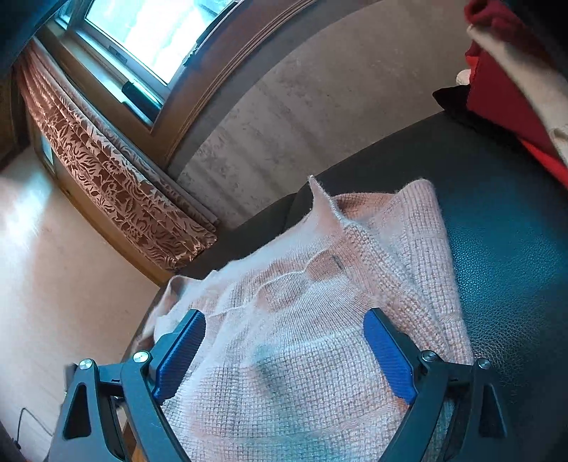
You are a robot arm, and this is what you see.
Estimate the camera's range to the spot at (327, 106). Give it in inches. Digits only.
16.3
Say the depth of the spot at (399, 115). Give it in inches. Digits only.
14.6
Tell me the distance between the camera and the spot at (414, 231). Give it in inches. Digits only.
5.3
